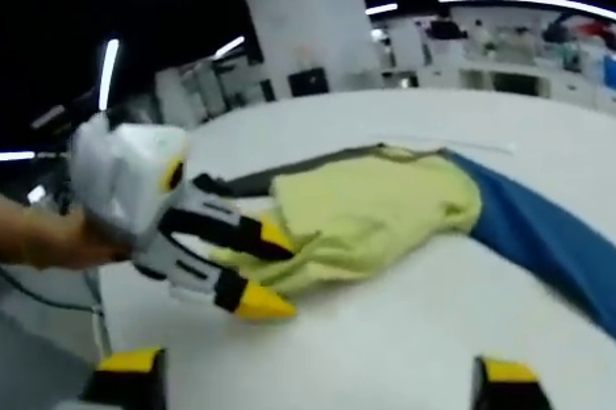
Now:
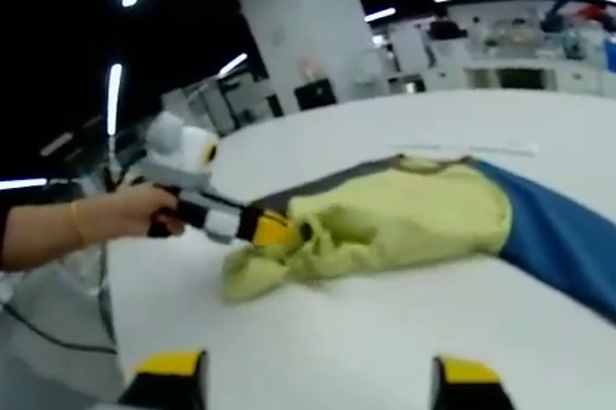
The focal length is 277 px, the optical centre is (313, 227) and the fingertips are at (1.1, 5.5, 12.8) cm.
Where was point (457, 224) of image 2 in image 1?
[430, 210]
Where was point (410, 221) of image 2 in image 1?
[385, 206]
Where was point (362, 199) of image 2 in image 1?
[341, 182]
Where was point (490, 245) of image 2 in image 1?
[460, 229]
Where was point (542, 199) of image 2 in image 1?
[512, 191]
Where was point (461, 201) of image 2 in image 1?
[434, 189]
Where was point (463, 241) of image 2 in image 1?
[436, 226]
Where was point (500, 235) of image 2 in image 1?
[470, 221]
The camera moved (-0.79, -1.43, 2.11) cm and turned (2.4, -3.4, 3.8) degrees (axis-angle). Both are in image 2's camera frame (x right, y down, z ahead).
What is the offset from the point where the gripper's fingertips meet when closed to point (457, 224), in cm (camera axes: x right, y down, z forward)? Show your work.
In image 1: (430, 210)
Lens distortion: too large to triangulate
Depth ≈ 21.9 cm
Right of the camera ≈ 12.6 cm
Down from the camera ≈ -0.3 cm
Offset = (right, down, depth) − fingertips = (12.6, -0.3, 21.9) − (1.1, 5.5, 12.8) = (11.5, -5.8, 9.1) cm
Between the fingers? no
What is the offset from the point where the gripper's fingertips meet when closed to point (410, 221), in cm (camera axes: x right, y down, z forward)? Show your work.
In image 1: (385, 206)
Lens distortion: too large to triangulate
Depth ≈ 23.0 cm
Right of the camera ≈ 8.4 cm
Down from the camera ≈ -0.5 cm
Offset = (right, down, depth) − fingertips = (8.4, -0.5, 23.0) − (1.1, 5.5, 12.8) = (7.3, -6.0, 10.2) cm
Between the fingers? no
